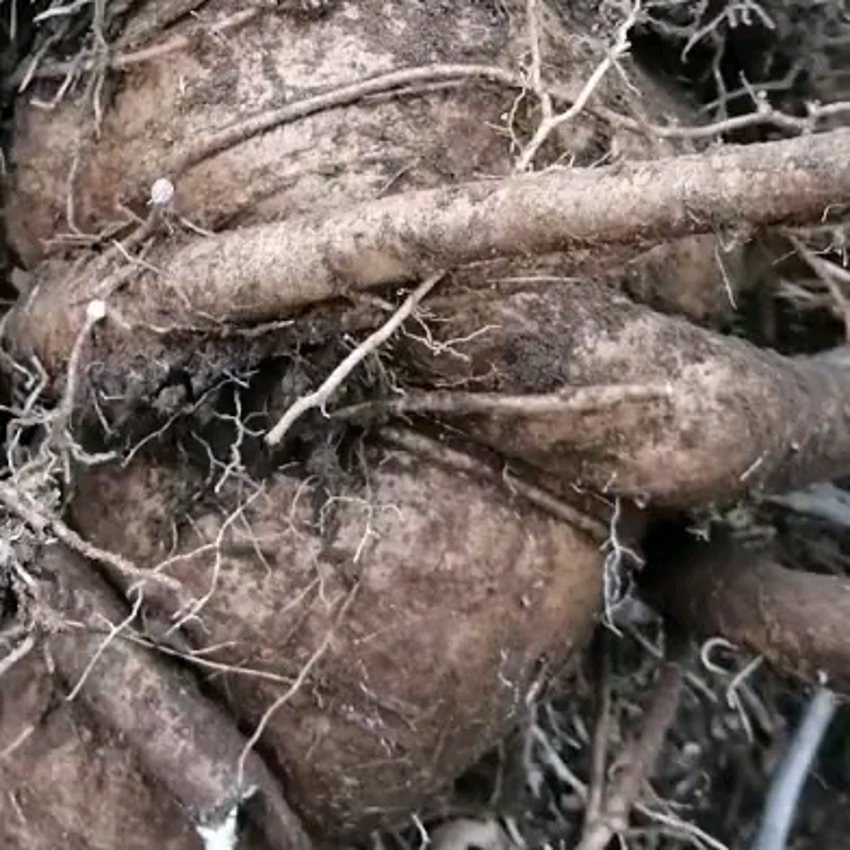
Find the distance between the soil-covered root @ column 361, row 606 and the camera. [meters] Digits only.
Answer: 0.280
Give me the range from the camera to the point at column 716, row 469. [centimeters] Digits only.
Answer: 27.7
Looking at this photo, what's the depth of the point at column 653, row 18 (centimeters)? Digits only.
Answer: 30.3
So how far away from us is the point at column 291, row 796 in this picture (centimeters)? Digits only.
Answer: 29.3
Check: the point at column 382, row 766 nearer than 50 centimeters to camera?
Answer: yes
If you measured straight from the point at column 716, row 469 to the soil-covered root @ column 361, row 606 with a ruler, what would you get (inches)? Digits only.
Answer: 1.9
